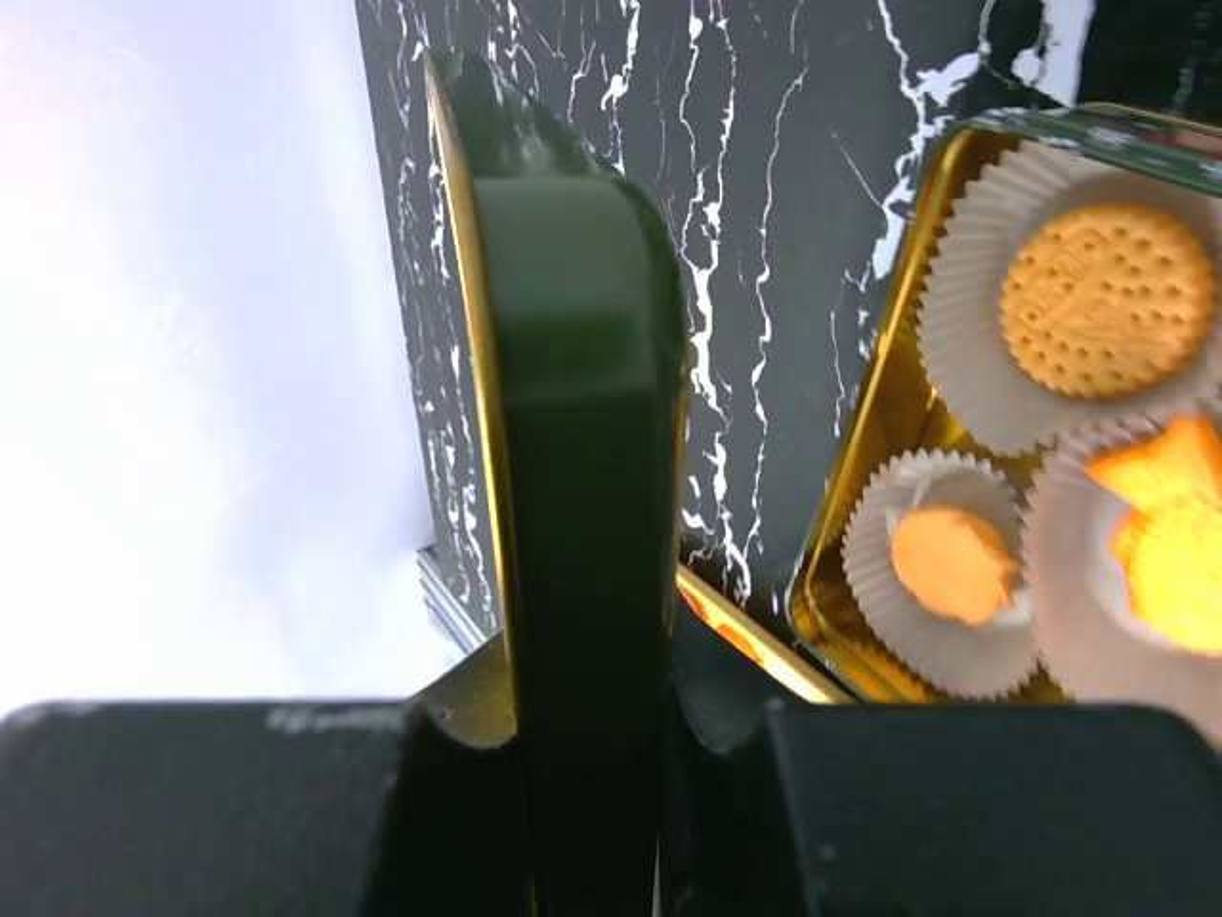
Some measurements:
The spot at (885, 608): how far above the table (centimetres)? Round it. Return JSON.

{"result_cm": 3}

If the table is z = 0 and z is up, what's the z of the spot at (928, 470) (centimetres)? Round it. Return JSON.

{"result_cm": 3}

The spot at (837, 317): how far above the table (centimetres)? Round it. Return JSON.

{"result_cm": 0}

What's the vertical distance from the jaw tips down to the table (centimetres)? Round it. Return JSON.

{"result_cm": 15}

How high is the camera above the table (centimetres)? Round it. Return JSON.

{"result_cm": 22}

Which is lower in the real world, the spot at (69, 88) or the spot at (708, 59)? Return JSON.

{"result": "spot at (708, 59)"}

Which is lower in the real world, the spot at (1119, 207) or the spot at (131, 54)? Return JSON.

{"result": "spot at (1119, 207)"}

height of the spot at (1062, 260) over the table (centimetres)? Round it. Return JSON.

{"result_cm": 2}

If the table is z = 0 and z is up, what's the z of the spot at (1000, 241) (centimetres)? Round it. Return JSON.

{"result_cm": 2}

